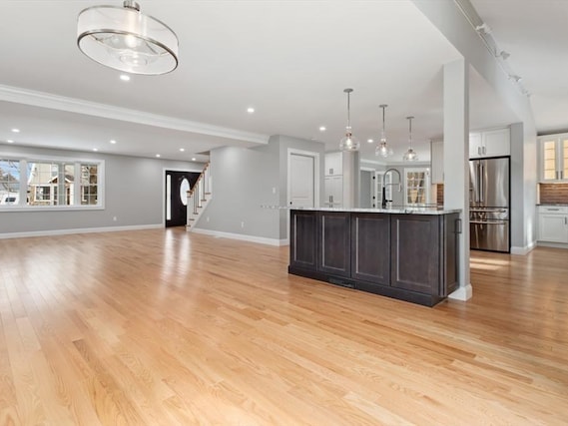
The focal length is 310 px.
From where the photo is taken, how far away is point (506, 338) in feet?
8.00

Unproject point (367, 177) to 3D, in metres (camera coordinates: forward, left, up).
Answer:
(12.29, -3.29, 1.41)

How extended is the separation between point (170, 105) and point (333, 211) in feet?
10.5

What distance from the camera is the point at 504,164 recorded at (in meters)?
6.13

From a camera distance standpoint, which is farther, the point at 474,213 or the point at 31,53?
the point at 474,213

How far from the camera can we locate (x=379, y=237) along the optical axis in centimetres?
354

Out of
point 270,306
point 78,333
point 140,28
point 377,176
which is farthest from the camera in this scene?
point 377,176

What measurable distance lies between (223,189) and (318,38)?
643cm

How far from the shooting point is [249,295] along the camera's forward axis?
3.50 meters

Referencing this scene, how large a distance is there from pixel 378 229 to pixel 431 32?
1.96 meters

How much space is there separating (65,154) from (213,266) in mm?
7458

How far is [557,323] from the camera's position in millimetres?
2748

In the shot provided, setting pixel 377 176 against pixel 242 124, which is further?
pixel 377 176

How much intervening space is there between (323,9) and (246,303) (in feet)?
9.05

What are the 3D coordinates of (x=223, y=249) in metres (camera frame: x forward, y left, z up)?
(6.62, 1.30, -0.79)

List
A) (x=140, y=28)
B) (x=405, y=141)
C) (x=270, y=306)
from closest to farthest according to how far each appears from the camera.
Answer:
(x=140, y=28)
(x=270, y=306)
(x=405, y=141)

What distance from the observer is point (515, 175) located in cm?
608

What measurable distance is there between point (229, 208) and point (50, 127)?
4.40 meters

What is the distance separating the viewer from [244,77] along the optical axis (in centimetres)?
389

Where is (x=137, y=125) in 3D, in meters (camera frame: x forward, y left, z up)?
(5.60, 2.65, 1.59)

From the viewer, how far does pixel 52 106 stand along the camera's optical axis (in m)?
4.52

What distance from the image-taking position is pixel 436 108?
519cm

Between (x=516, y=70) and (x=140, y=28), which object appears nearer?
(x=140, y=28)
